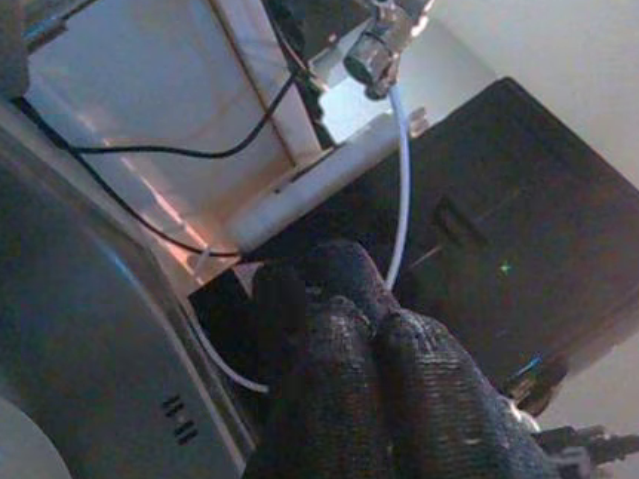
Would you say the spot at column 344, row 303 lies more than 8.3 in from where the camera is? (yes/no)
No.

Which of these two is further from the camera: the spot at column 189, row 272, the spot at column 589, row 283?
spot at column 189, row 272

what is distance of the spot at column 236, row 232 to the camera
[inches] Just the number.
24

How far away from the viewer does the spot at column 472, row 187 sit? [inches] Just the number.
26

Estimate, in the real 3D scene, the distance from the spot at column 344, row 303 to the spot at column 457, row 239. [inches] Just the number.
22

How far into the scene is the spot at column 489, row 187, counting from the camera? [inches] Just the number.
26

